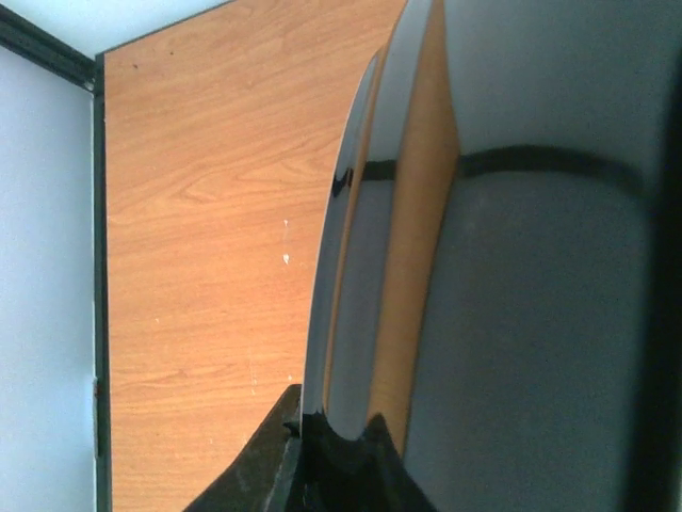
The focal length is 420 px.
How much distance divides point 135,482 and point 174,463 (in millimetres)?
54

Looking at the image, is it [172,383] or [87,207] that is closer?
[172,383]

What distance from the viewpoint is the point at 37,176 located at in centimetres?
48.3

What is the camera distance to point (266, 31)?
0.425 m

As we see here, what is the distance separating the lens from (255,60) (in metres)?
0.426

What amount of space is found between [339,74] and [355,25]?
4.9 centimetres

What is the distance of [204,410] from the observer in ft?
1.314

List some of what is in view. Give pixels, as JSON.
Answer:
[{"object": "dark-rimmed plate", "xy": [357, 289]}]

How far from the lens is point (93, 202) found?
0.545 metres

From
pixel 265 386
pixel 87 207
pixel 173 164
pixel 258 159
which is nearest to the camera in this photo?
pixel 265 386

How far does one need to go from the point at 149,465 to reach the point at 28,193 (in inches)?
13.01

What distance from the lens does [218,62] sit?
0.441m

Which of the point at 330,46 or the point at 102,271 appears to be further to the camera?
the point at 102,271

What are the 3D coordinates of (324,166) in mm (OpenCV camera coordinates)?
(-12, -83, 385)

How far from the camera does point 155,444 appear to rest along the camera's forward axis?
416 millimetres

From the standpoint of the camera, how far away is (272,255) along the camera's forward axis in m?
0.394

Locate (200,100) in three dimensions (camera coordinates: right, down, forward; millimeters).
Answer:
(-146, -167, 444)

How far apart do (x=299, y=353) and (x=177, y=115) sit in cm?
29.1
